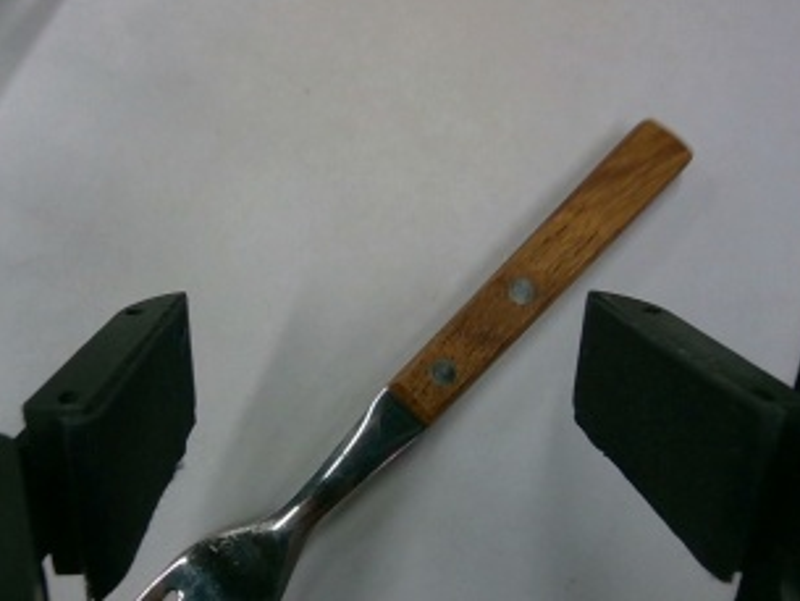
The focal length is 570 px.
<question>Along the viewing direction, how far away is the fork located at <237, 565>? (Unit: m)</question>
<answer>0.123 m</answer>
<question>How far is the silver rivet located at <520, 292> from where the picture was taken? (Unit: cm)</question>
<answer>13.2 cm</answer>
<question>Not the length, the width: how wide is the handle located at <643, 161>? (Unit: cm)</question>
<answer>1.3 cm</answer>
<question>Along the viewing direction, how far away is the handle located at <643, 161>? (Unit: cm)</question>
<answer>14.2 cm</answer>
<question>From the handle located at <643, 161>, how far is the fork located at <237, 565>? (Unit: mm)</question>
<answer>136 mm</answer>
